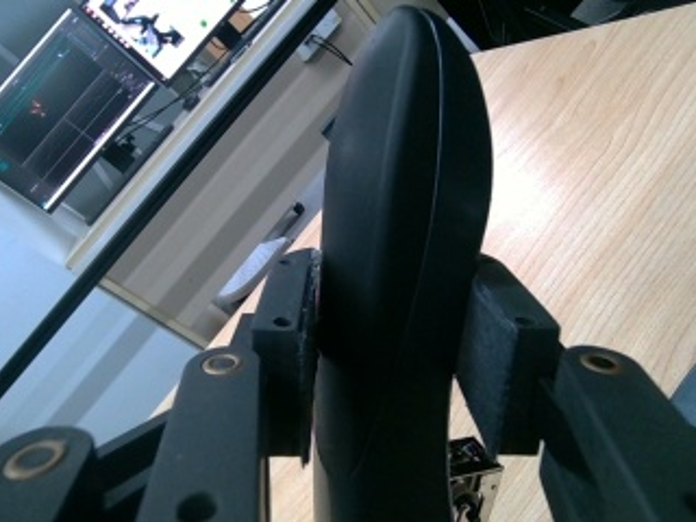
> How far is the surface at (179, 218) from me, looking through this camera?
about 1.47 m
> How far is the surface at (103, 77) from me, looking through this camera?
about 1.67 m
> How far is the surface at (70, 225) from me, looking through this camera?
about 1.75 m
> How far is the surface at (475, 168) from me, looking through this camera?
about 0.08 m
> How far is the surface at (125, 75) from me, looking through this camera?
about 1.70 m
> How far is the surface at (512, 51) from me, looking through this camera?
about 0.51 m
> Please tell me the depth of the surface at (68, 342) as seen from the camera.
about 1.35 m
